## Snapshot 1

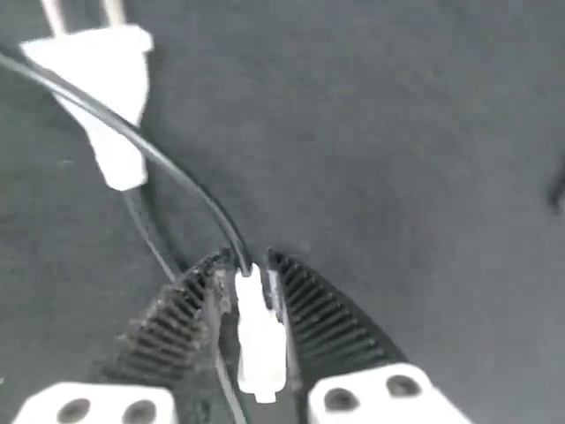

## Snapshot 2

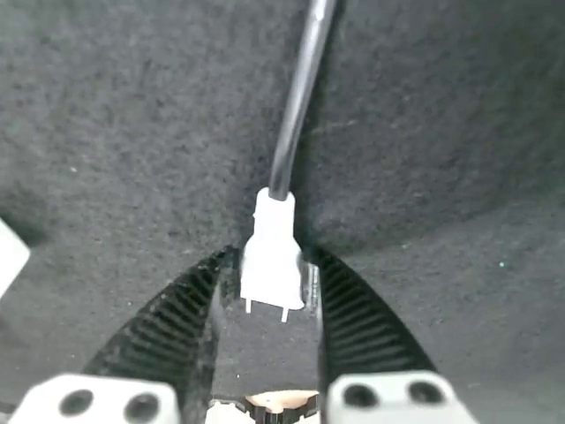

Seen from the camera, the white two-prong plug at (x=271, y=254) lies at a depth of 11.2 cm.
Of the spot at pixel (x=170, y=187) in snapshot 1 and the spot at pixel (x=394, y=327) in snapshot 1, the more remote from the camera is the spot at pixel (x=394, y=327) in snapshot 1.
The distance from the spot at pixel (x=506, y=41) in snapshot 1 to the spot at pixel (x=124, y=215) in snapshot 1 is 12.9 cm.
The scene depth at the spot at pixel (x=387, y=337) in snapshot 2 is 9.1 cm.
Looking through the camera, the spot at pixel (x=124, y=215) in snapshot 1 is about 12.4 cm away.
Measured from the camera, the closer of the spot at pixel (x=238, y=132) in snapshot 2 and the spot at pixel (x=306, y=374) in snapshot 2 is the spot at pixel (x=238, y=132) in snapshot 2.
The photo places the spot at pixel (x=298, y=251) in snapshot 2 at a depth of 11.5 cm.
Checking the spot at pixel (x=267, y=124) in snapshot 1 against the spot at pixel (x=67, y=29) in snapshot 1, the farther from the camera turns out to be the spot at pixel (x=267, y=124) in snapshot 1.
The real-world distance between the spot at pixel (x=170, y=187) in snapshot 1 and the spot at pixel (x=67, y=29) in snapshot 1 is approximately 4.9 cm.
